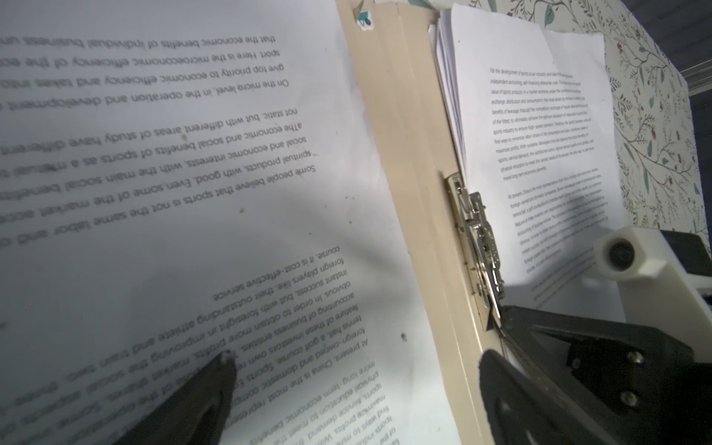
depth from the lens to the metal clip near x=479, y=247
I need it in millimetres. 158 millimetres
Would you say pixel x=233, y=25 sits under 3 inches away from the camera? no
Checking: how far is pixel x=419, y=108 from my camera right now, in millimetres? 154 millimetres
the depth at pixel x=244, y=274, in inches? 4.0 inches
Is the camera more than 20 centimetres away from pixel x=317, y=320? no
